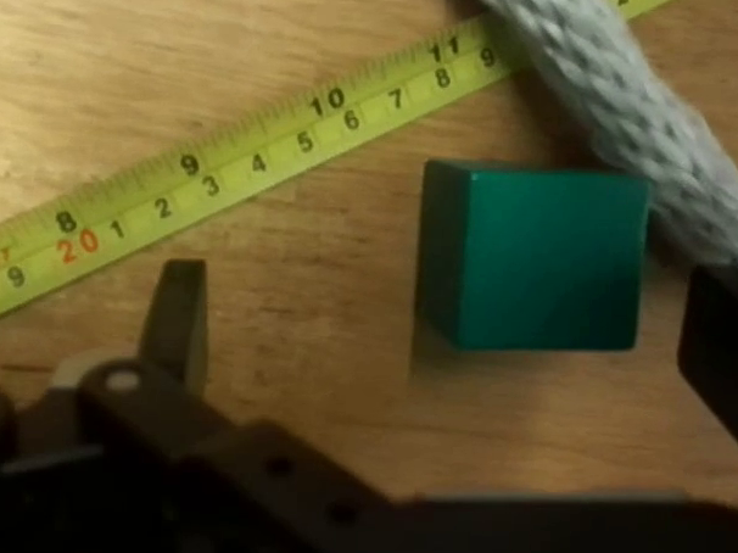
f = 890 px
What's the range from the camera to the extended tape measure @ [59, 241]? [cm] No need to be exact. 16
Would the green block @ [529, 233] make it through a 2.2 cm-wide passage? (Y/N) N
